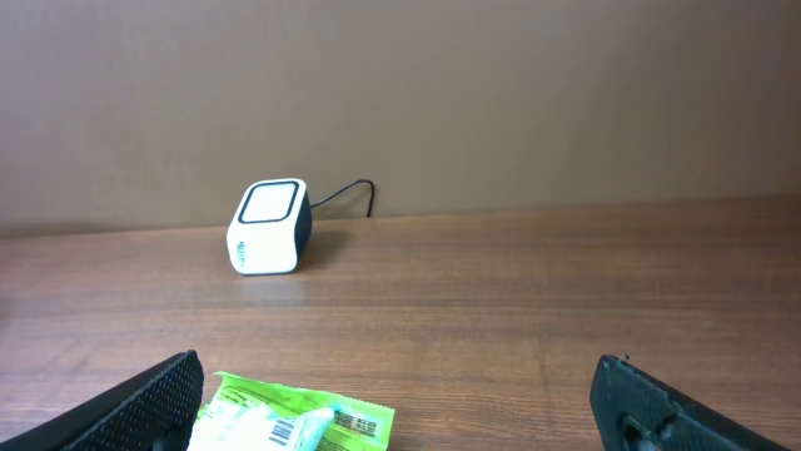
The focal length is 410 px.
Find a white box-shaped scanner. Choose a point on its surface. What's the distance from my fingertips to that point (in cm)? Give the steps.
Where the fingertips would meet: pixel (395, 373), depth ≈ 9.5 cm
White box-shaped scanner: pixel (270, 223), depth ≈ 50.4 cm
Forward = object depth - fingertip depth = 50.4 - 9.5 = 40.9 cm
Right of the fingertips ≈ -15.6 cm
Down from the fingertips ≈ -3.5 cm
Total distance = √(forward² + right² + down²) = √(40.9² + (-15.6)² + (-3.5)²) = 43.9 cm
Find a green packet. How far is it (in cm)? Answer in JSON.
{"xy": [357, 432], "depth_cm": 26.5}
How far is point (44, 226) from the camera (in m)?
0.74
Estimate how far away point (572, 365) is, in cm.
32.8
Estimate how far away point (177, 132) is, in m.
0.62
